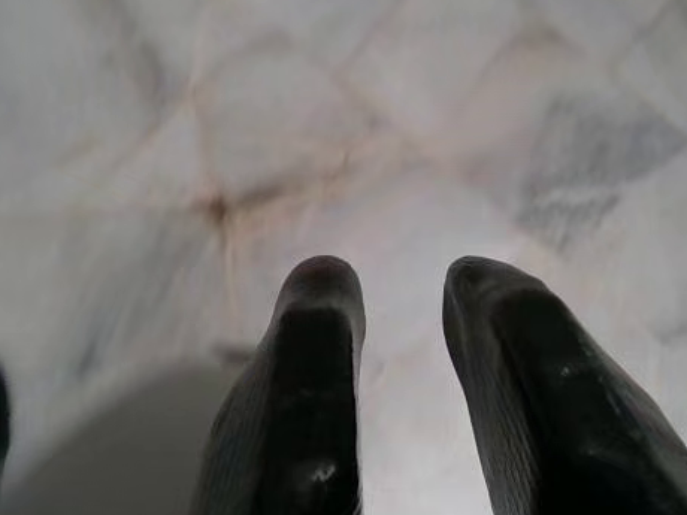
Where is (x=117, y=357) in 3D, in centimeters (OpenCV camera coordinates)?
(-24.7, 10.9, 65.4)

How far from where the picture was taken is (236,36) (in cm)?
77.7

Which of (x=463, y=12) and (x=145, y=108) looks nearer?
(x=145, y=108)

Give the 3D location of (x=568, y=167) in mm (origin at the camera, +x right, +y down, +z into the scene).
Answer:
(286, -115, 759)

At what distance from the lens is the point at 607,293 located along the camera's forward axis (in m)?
0.716

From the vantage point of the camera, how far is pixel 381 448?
0.652 m

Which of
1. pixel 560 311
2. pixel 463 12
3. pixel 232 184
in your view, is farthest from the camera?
pixel 463 12

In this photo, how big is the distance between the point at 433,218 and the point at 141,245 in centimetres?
34.4

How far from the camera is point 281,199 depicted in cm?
71.0

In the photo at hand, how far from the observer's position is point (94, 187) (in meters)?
0.698

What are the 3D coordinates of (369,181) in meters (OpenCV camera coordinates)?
(0.031, -0.093, 0.724)

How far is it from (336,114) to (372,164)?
8.2 centimetres

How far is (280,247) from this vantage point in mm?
696

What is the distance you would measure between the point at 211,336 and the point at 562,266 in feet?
1.373

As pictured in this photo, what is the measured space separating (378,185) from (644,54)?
0.446 m

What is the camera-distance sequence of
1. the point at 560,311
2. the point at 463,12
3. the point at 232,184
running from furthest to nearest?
the point at 463,12 > the point at 232,184 > the point at 560,311

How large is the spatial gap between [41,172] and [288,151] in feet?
0.965

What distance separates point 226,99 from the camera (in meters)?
0.742

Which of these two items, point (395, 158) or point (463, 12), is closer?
point (395, 158)

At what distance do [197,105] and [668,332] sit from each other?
0.632 metres

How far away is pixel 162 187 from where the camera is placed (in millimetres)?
703

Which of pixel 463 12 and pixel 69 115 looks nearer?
pixel 69 115

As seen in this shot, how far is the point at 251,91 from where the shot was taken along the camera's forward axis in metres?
0.748
